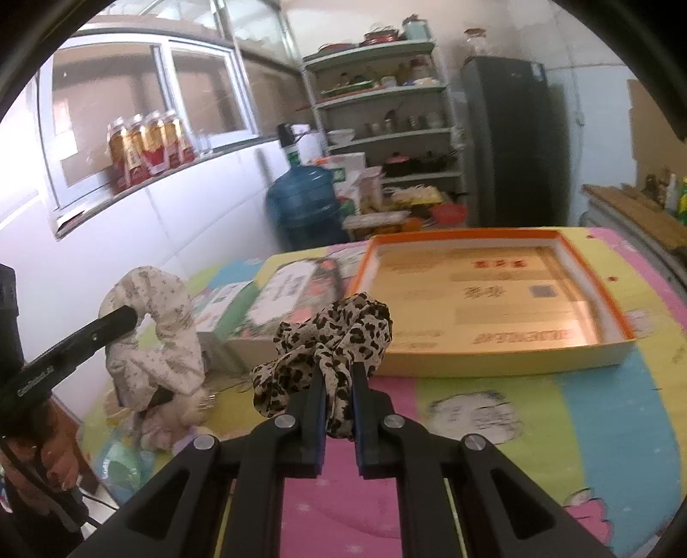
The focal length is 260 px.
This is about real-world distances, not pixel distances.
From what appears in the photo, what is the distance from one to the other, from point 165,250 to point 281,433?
0.62 meters

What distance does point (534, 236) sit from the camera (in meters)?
0.30

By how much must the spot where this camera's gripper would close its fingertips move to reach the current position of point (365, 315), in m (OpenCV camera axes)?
(0.012, -0.028, 0.006)

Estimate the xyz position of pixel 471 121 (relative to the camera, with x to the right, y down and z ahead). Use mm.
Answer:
(1038, -1409, 1541)

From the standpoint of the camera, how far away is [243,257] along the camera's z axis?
836 millimetres

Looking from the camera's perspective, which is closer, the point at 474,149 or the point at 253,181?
the point at 253,181

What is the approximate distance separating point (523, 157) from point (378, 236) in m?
1.77

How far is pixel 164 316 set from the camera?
160mm

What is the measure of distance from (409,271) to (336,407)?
0.28 metres

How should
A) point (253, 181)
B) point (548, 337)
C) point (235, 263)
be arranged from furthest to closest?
point (253, 181)
point (235, 263)
point (548, 337)

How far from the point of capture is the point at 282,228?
108.3 cm

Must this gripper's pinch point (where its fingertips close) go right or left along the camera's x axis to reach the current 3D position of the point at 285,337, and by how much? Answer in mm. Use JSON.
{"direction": "left", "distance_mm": 33}

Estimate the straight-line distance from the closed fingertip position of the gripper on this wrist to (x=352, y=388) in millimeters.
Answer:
30

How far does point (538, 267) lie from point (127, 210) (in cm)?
75.5

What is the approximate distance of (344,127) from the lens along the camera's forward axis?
187.3 cm

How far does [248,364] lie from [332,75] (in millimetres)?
2341

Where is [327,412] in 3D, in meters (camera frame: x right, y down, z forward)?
(-0.005, 0.043, 0.094)

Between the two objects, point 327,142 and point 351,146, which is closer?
point 327,142

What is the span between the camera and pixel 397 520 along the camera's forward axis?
12.4 centimetres

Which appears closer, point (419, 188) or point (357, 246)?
point (357, 246)

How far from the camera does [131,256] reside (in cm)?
42.6

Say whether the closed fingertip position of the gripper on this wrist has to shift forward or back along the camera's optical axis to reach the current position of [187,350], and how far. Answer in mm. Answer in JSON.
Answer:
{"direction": "forward", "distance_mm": 32}

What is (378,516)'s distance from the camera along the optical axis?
0.13 m

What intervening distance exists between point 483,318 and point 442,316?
45 mm

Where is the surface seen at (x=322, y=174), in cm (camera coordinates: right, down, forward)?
(-7.0, -49.1, 95.1)

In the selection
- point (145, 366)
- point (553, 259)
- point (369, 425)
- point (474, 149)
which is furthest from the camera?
point (474, 149)

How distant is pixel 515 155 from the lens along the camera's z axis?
131.5 centimetres
